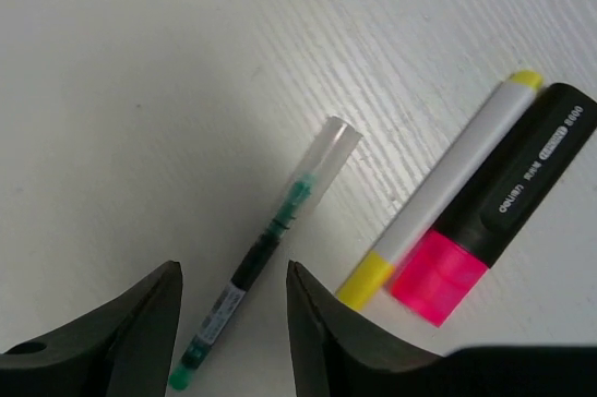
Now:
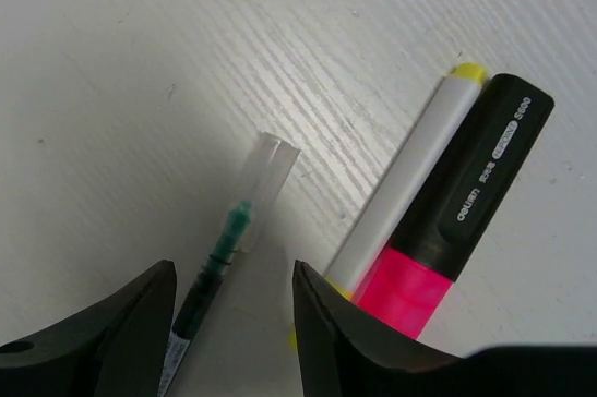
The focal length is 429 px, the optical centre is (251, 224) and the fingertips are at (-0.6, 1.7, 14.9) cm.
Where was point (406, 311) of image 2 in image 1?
[442, 289]
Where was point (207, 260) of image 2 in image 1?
[269, 223]
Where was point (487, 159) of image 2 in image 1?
[533, 159]
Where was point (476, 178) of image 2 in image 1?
[521, 175]
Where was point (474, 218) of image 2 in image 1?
[515, 211]
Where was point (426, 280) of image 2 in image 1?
[464, 263]
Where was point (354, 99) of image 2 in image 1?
[416, 95]
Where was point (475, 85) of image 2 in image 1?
[530, 91]
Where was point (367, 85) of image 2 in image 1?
[429, 83]
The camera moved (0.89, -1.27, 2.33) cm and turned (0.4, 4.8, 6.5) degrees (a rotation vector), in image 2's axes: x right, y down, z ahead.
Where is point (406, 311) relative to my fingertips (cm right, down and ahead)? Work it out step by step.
Match in image 1: (442, 289)
Lens distortion: small
Without the rotation = (442, 289) rotated by (-0.4, -4.8, -6.5) degrees = (407, 271)
Disparity in y = 271 − 311 = -40 px
Pixels from centre = 271 − 224 = 47 px
Depth = (focal length × move down − pixels from centre × move ahead) / disparity = (429 × (-1.27) − 47 × 2.33) / (-40) = (-544.83 − 109.51) / (-40) = -654.34 / (-40) = 16.4 cm
Right of the camera = (x − centre x) × depth / focal length = (406 − 251) × 16.4 / 429 = 5.9 cm
Down from the camera = (y − centre y) × depth / focal length = (311 − 224) × 16.4 / 429 = 3.3 cm
Offset = (right, down, depth) − fingertips = (5.9, 3.3, 16.4) − (-0.6, 1.7, 14.9) = (6.5, 1.6, 1.5) cm
Between the fingers? no
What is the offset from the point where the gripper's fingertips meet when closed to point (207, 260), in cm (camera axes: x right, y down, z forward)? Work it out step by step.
Match in image 1: (269, 223)
Lens distortion: small
Without the rotation = (269, 223) rotated by (-0.4, -4.8, -6.5) degrees = (233, 226)
Disparity in y = 226 − 260 = -34 px
Pixels from centre = 226 − 224 = 2 px
Depth = (focal length × move down − pixels from centre × move ahead) / disparity = (429 × (-1.27) − 2 × 2.33) / (-34) = (-544.83 − 4.66) / (-34) = -549.49 / (-34) = 16.2 cm
Right of the camera = (x − centre x) × depth / focal length = (207 − 251) × 16.2 / 429 = -1.7 cm
Down from the camera = (y − centre y) × depth / focal length = (260 − 224) × 16.2 / 429 = 1.4 cm
Offset = (right, down, depth) − fingertips = (-1.7, 1.4, 16.2) − (-0.6, 1.7, 14.9) = (-1.1, -0.3, 1.3) cm
Between the fingers? maybe
